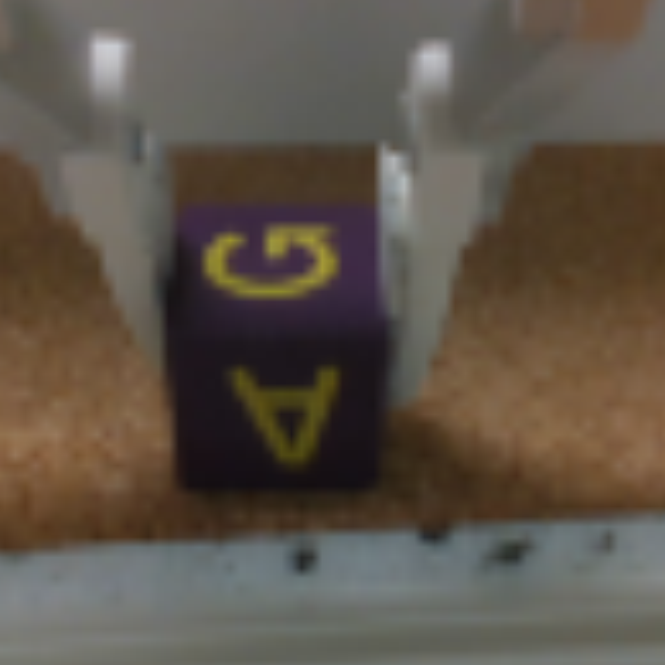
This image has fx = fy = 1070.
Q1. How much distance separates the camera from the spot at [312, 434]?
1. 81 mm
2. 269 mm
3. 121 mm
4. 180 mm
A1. 4

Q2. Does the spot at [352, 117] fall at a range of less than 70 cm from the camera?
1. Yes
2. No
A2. 1

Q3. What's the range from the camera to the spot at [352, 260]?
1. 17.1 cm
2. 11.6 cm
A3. 1

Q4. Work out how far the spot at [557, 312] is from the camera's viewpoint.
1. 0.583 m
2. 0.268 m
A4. 2

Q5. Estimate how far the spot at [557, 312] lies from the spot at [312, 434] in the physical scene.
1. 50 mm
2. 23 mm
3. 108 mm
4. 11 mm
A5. 3

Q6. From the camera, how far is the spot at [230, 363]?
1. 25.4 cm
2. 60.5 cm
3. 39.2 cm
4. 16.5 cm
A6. 4

